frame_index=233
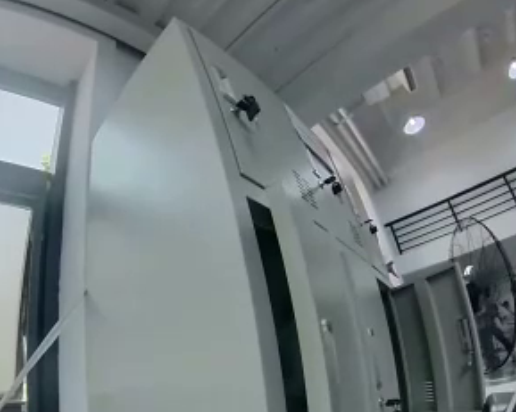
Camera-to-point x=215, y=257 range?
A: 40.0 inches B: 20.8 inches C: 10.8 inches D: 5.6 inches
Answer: C
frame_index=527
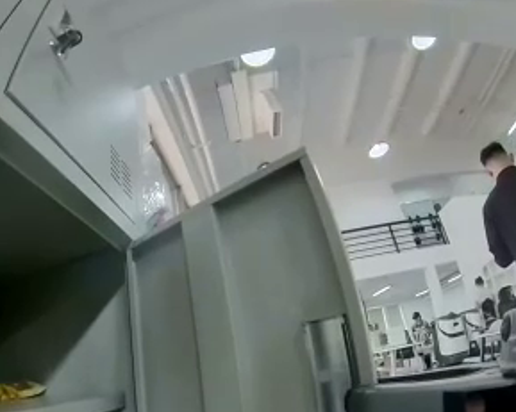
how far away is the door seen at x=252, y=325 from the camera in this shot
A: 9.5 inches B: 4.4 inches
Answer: A
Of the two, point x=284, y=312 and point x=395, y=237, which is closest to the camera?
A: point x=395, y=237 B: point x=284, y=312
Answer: B
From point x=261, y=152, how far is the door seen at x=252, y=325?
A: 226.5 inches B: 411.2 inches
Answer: A
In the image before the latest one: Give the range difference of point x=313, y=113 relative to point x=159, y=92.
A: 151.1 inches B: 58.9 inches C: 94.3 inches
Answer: B
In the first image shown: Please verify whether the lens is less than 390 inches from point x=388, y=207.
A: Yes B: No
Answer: A
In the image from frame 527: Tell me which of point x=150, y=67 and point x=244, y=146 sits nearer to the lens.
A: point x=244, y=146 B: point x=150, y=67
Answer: B
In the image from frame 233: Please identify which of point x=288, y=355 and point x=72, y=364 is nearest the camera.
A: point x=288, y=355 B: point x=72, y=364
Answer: A
